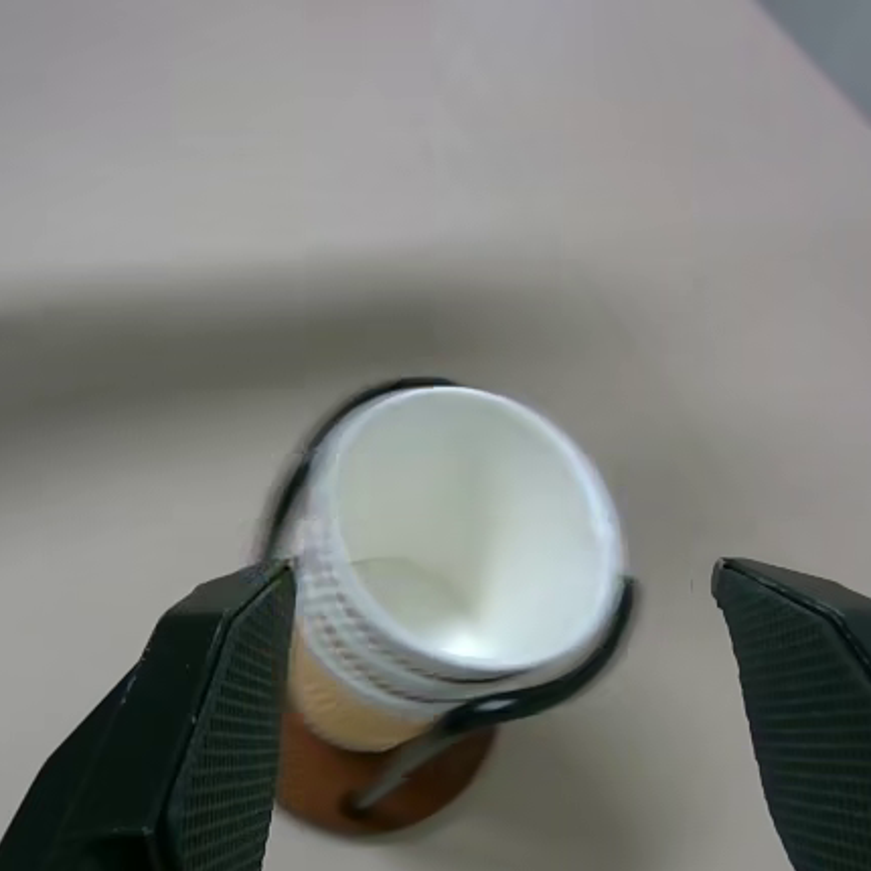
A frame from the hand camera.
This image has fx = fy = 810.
Q: Quick one: depth of the top paper cup?
A: It's roughly 22.6 centimetres from the lens.
Q: the top paper cup, width
A: That'd be about 8.0 centimetres.
